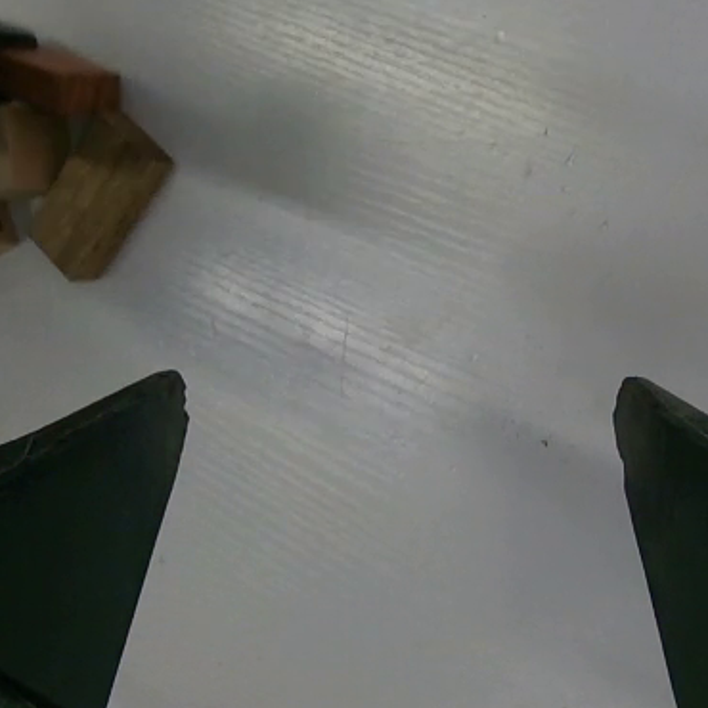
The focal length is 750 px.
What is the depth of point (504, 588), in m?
0.245
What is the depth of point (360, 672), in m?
0.266
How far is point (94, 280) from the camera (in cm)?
28.8
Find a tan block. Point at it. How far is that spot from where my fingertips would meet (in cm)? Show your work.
Where the fingertips would meet: at (398, 392), depth ~ 14.9 cm
Tan block: at (8, 150), depth ~ 26.6 cm
Ahead = object depth - fingertip depth = 26.6 - 14.9 = 11.7 cm
Right of the fingertips ~ -14.3 cm
Down from the fingertips ~ -7.1 cm
Straight-line distance = sqrt(ahead**2 + right**2 + down**2) = sqrt(11.7**2 + (-14.3)**2 + (-7.1)**2) = 19.8 cm
